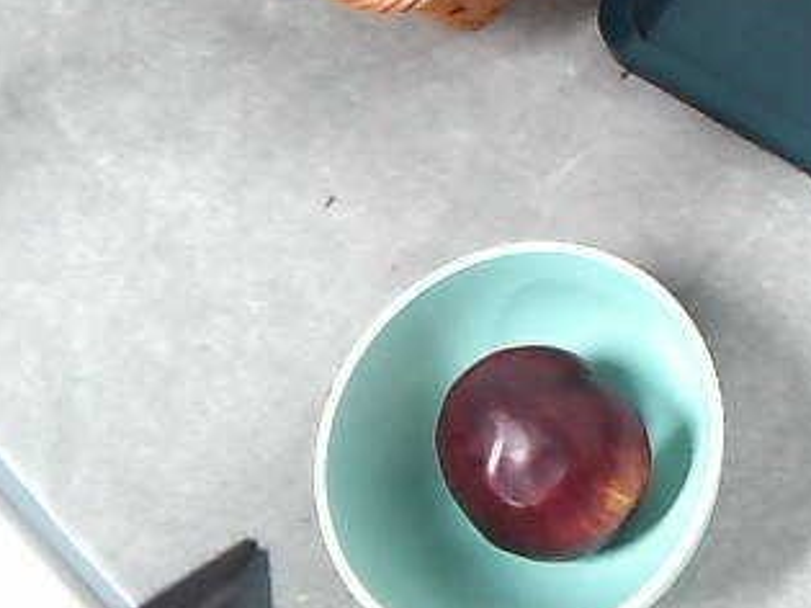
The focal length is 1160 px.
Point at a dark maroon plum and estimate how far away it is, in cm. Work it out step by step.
Position in the image: (547, 459)
Opposite edges: (463, 376), (616, 529)
Size in pixels = √((616 − 463)² + (529 − 376)²) = 216 px
True size ≈ 6.2 cm
Depth = focal length × true size / size in pixels = 1160 × 6.2 / 216 = 33.3 cm
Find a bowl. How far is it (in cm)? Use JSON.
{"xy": [449, 593], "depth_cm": 33.7}
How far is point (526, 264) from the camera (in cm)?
35.0
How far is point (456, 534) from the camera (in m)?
0.362
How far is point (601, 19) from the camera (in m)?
0.432
